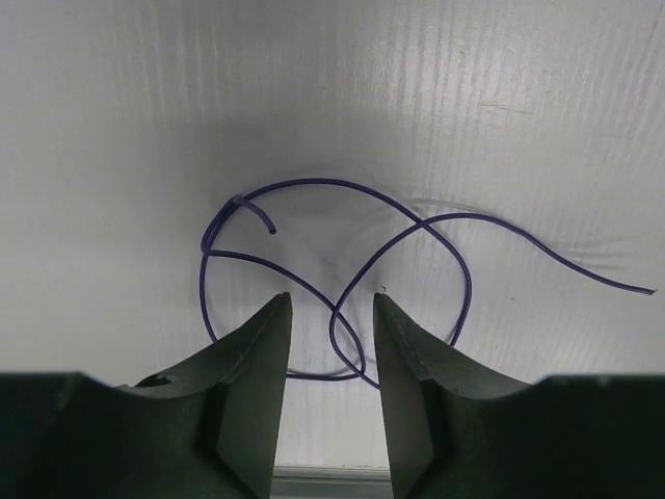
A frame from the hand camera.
which nearer pixel (111, 40) vs pixel (15, 292): Pixel (111, 40).
pixel (343, 70) depth: 4.7 inches.
pixel (278, 469) or pixel (353, 174) farther away: Pixel (278, 469).
pixel (341, 165) depth value: 5.2 inches.
pixel (285, 22) observed depth: 4.5 inches.
range pixel (15, 292) to pixel (343, 70): 5.7 inches.
